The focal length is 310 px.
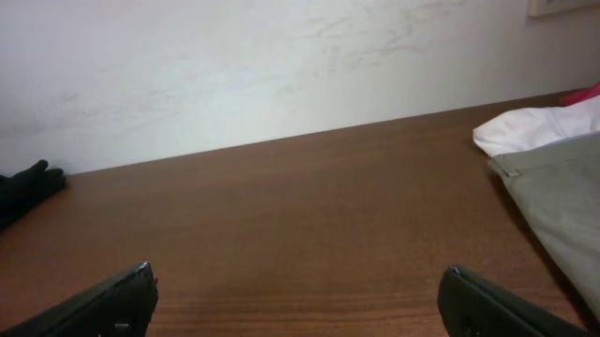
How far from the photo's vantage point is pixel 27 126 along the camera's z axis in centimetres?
68.0

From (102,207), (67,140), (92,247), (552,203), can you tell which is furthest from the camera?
(67,140)

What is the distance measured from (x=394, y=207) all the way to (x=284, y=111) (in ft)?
1.066

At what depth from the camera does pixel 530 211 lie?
30.2cm

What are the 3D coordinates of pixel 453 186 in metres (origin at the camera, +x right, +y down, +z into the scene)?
(0.200, 0.025, 0.388)

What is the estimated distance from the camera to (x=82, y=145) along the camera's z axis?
2.274 feet

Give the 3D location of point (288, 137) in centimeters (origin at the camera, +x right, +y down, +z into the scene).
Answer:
(-1.9, -6.4, 64.4)

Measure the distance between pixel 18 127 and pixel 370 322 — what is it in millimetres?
845

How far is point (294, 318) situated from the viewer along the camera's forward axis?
0.276 meters

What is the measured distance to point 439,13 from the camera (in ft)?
1.674

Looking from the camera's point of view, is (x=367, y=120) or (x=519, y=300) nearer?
(x=519, y=300)

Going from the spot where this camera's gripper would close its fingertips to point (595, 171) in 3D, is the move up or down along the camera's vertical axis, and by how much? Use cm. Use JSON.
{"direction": "up", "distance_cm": 3.0}

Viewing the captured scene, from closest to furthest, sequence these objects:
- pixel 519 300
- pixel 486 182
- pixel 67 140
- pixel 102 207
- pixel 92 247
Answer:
pixel 519 300
pixel 486 182
pixel 92 247
pixel 102 207
pixel 67 140

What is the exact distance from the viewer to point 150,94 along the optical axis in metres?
0.619

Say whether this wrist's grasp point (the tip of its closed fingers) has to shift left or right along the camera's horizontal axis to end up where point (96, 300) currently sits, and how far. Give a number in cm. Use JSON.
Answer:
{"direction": "left", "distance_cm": 4.5}

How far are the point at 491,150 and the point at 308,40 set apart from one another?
1.140 ft

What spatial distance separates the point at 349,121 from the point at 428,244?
350mm

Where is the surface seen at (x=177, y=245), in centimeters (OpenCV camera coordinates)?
(-16.0, 10.5, 40.6)

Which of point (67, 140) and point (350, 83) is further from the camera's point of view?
point (67, 140)

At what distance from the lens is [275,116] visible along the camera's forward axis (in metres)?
0.625

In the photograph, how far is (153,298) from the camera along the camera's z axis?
94mm

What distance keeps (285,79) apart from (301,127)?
0.105 meters

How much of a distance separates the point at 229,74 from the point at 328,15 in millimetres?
213

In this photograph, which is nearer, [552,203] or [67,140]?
[552,203]

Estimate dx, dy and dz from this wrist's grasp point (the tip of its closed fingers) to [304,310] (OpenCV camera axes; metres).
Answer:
(0.007, 0.098, 0.186)

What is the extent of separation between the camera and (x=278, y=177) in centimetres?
50.5

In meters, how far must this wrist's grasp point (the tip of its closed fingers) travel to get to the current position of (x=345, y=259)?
0.241
